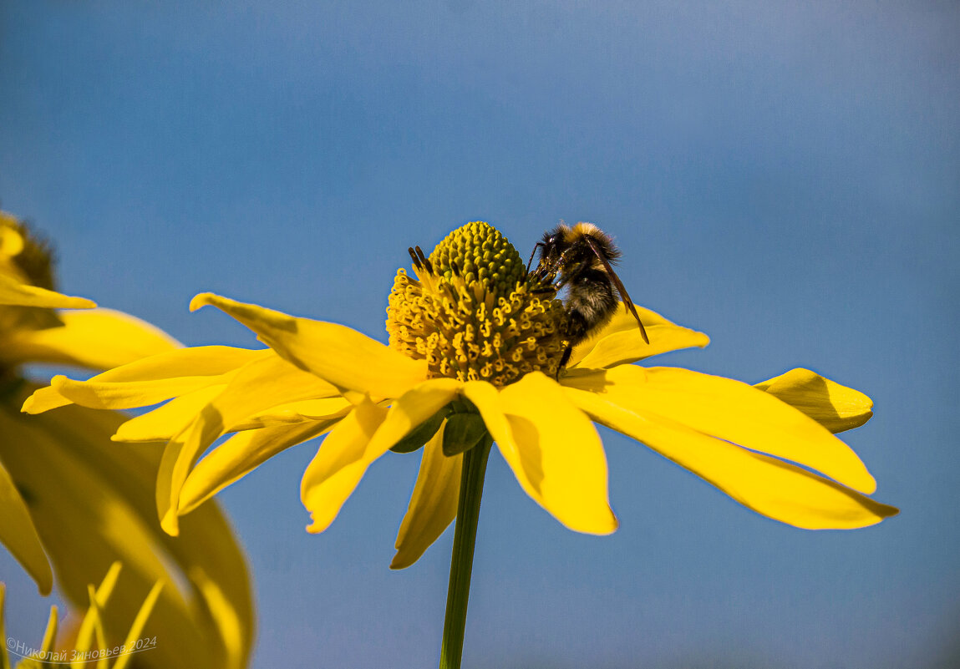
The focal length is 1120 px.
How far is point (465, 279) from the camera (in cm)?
13.6
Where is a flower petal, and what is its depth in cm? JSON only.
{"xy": [742, 471], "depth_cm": 10.5}
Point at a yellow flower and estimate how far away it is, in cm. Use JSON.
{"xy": [481, 391], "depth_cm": 11.3}
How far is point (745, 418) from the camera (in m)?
0.113
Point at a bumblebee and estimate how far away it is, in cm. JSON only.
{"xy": [581, 278], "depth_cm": 14.2}
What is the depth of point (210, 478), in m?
0.114
